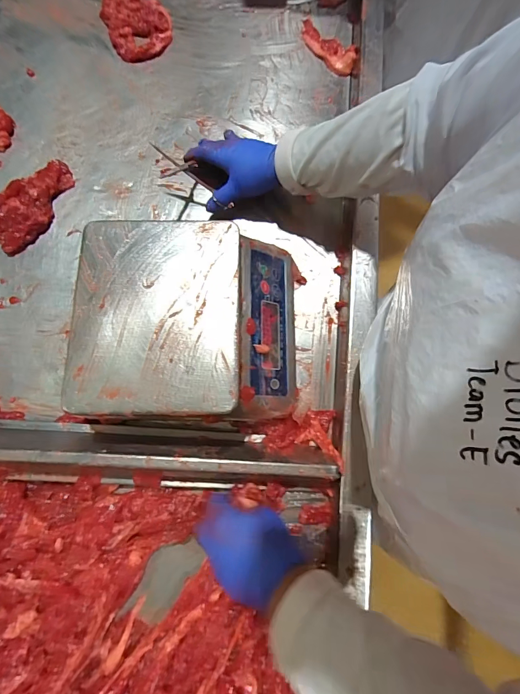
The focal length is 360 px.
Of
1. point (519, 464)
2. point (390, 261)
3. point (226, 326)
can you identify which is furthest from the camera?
point (390, 261)

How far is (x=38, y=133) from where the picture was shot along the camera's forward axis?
56.9 cm

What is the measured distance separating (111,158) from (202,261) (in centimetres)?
31.6

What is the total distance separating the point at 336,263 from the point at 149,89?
0.450 metres

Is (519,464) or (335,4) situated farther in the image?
(335,4)

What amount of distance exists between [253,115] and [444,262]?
1.632ft

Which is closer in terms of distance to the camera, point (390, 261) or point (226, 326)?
point (226, 326)

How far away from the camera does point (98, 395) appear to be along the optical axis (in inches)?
15.29

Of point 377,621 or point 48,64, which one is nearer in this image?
point 377,621

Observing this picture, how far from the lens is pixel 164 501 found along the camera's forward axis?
48.5 centimetres

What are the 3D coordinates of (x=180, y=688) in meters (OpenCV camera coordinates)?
(-0.090, 0.382, 0.445)

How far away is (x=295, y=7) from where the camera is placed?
61.1cm

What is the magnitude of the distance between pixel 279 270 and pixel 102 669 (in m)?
0.522

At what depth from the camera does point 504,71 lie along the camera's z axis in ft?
0.862

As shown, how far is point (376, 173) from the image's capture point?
0.410 meters

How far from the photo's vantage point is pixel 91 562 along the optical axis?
453 mm

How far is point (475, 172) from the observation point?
0.839 feet

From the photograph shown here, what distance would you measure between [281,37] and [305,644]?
0.846 m

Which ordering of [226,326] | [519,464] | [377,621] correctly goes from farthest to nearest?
[226,326] > [377,621] > [519,464]

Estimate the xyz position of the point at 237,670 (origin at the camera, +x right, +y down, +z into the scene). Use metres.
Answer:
(-0.025, 0.356, 0.438)

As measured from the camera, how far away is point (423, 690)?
269mm

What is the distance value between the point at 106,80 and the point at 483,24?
791mm

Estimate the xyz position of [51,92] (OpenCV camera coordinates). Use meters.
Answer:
(-0.359, -0.439, 0.579)
